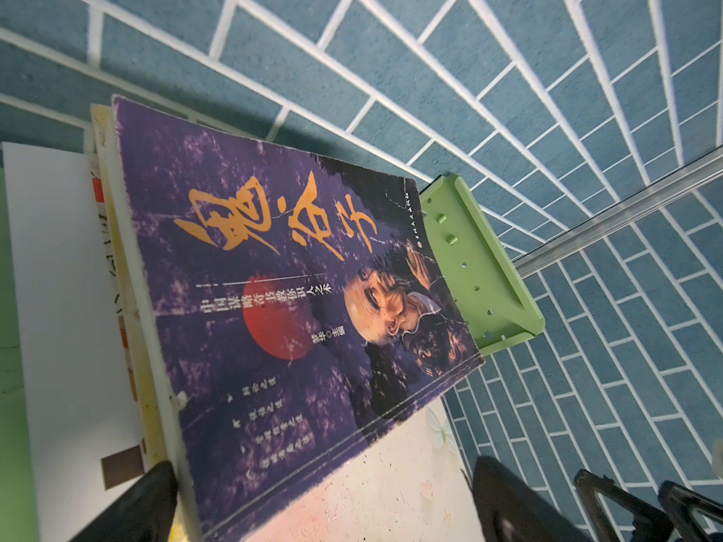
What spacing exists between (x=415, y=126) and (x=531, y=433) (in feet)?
2.241

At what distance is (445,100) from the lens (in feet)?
0.999

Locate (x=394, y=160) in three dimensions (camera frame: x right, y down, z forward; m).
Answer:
(0.033, -0.112, 0.349)

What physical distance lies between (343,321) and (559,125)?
37.3 cm

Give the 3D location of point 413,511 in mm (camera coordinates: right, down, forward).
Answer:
(95, 418, 552)

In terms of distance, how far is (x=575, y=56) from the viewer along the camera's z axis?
1.018 feet

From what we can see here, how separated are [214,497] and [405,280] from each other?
0.527ft

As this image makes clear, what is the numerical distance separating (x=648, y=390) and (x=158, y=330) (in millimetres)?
772

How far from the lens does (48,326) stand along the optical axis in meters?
0.101

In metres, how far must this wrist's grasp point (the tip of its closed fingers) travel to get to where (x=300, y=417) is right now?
0.027

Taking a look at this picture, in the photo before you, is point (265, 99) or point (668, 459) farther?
point (668, 459)

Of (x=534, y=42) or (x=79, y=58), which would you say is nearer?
(x=79, y=58)

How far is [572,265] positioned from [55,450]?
804 millimetres

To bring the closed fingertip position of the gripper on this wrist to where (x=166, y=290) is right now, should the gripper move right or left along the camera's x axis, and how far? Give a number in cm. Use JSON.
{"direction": "left", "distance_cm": 5.6}

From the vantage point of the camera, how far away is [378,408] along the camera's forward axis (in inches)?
5.86

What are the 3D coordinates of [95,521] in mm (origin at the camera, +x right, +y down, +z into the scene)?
(-57, 50, 55)

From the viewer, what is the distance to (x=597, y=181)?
52.8 cm

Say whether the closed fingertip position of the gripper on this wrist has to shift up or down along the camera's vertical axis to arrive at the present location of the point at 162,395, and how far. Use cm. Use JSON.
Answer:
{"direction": "up", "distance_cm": 1.9}

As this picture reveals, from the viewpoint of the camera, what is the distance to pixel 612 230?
64.1 cm

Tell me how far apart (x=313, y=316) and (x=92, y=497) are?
0.331 feet

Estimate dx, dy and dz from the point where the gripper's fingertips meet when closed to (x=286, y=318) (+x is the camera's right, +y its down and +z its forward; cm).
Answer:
(-2.2, -3.6, 3.9)

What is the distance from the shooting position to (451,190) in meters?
0.393

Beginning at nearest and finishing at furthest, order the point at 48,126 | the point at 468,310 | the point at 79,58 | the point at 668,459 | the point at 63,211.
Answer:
1. the point at 63,211
2. the point at 79,58
3. the point at 48,126
4. the point at 468,310
5. the point at 668,459

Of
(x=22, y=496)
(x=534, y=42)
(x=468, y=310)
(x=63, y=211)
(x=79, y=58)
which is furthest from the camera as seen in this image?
(x=468, y=310)

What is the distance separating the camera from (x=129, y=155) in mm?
106

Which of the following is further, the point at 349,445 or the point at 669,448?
the point at 669,448

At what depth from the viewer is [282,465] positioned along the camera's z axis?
0.329 ft
